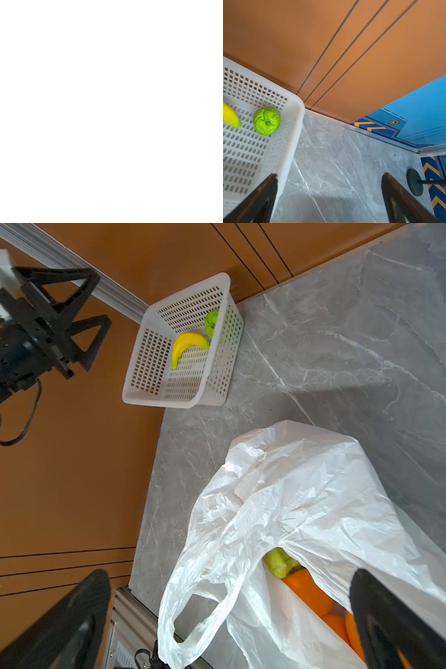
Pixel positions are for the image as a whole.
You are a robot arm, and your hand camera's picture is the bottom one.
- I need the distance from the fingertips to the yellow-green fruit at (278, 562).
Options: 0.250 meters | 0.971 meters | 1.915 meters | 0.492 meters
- 0.250 meters
